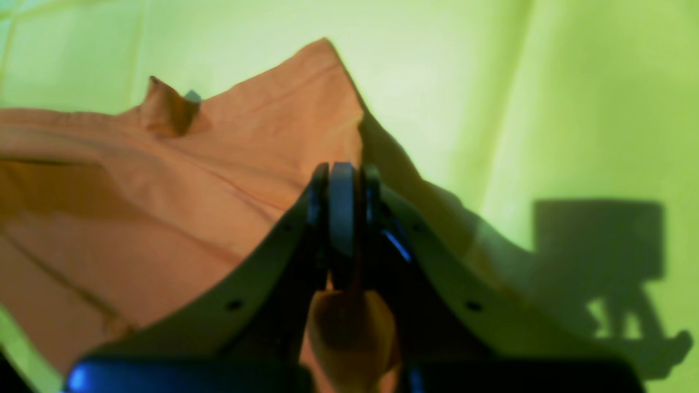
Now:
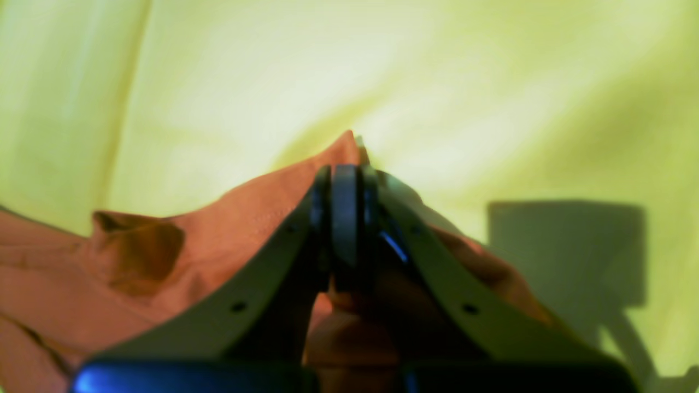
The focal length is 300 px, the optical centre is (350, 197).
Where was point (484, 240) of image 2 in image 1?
hidden
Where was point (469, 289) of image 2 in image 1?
on the gripper
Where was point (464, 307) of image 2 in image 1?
on the gripper
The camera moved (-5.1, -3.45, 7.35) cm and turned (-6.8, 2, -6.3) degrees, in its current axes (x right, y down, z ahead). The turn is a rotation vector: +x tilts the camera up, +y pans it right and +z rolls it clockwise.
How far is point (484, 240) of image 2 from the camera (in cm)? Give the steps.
Same point in image 1: hidden, so can't triangulate
Estimated depth ≈ 12.4 cm
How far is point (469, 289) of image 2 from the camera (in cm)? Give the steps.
Same point in image 1: it moves with the camera, so can't triangulate
Estimated depth ≈ 6.6 cm
